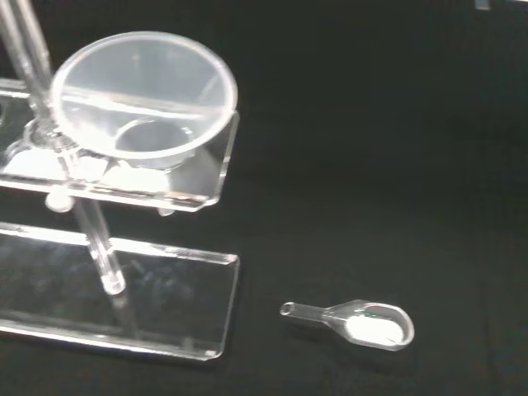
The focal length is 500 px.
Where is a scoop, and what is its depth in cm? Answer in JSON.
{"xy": [363, 323], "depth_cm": 41.4}
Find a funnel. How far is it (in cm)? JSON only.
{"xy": [144, 99], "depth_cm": 29.0}
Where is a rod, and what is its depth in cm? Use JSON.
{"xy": [33, 58], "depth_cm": 25.2}
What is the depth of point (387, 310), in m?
0.416
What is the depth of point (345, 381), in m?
0.391
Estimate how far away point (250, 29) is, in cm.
69.1
